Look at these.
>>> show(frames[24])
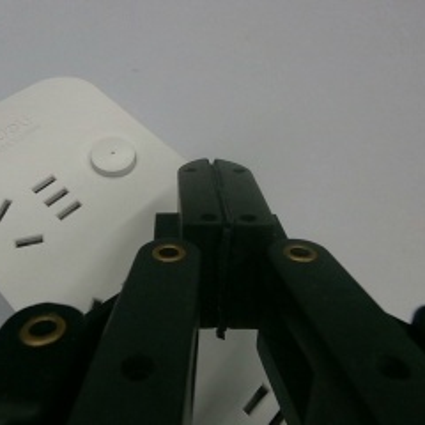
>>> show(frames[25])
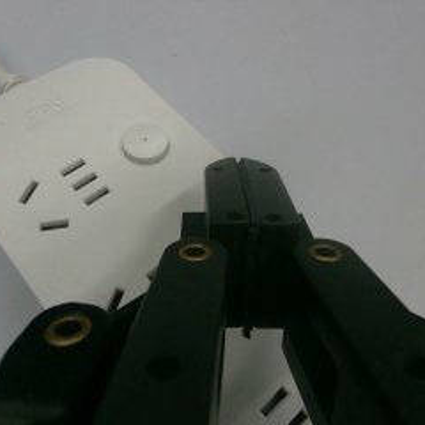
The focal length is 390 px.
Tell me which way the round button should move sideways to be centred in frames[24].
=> Right.
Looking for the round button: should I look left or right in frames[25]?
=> Left.
